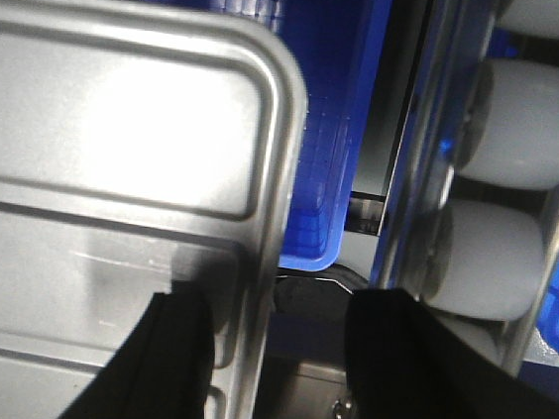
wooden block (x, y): Not in frame.
